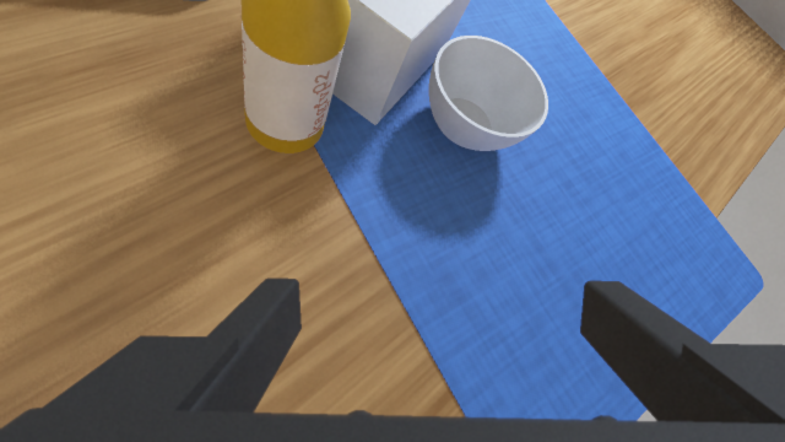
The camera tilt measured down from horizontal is 61 degrees.
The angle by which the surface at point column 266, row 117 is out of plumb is 0 degrees.
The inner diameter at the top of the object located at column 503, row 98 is 8.2 cm.
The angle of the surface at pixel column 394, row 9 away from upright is 90 degrees.
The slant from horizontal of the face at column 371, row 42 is 90 degrees.
